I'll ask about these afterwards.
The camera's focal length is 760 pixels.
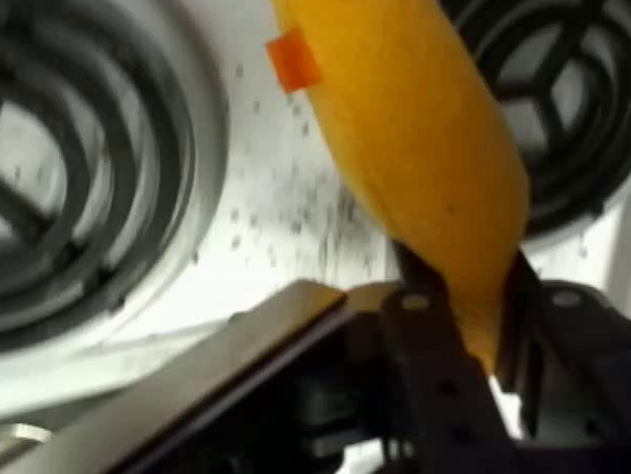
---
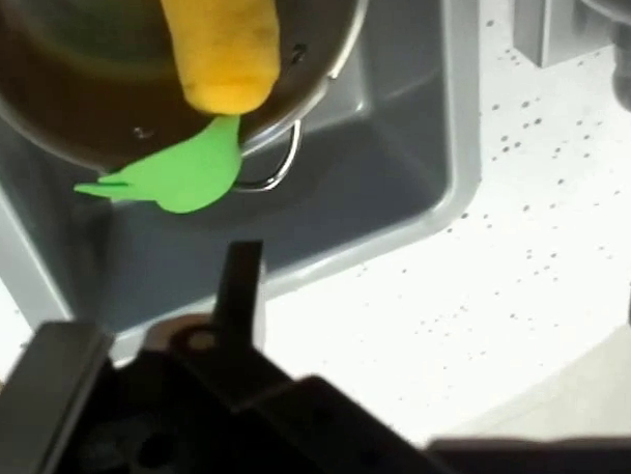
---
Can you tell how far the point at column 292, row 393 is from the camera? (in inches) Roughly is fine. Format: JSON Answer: {"value_in": 4}
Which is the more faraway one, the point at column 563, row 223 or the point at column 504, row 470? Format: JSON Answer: {"value": "point at column 563, row 223"}
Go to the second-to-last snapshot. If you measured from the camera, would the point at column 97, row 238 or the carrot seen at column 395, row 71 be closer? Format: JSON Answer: {"value": "carrot seen at column 395, row 71"}
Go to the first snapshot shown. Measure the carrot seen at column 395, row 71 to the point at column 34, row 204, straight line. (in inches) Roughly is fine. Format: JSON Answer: {"value_in": 5}
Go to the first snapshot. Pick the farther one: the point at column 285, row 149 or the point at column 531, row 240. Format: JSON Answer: {"value": "point at column 531, row 240"}
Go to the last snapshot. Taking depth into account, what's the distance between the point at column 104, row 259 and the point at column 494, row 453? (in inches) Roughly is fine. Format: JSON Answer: {"value_in": 10}
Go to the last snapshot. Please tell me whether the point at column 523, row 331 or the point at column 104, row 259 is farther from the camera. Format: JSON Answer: {"value": "point at column 523, row 331"}
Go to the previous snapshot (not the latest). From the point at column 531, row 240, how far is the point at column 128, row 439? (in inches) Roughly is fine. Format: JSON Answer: {"value_in": 9}
